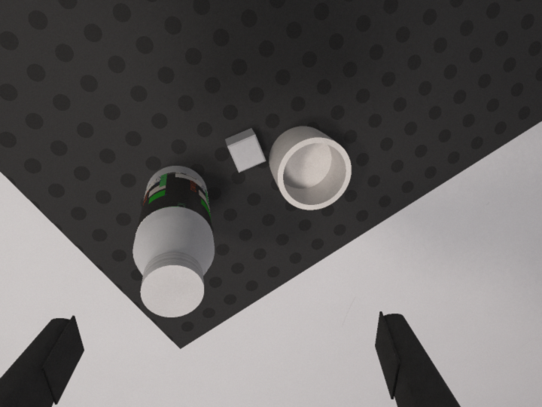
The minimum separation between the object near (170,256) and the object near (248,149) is 0.03 meters.
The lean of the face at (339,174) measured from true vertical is 1 degree.
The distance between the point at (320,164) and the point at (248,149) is 0.06 meters.
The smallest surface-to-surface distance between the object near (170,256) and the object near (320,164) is 0.05 meters.
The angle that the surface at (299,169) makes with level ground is 0 degrees.
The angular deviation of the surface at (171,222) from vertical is 21 degrees.
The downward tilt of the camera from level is 64 degrees.
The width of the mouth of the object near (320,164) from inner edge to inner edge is 0.05 meters.
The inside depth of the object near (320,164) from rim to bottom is 0.03 meters.
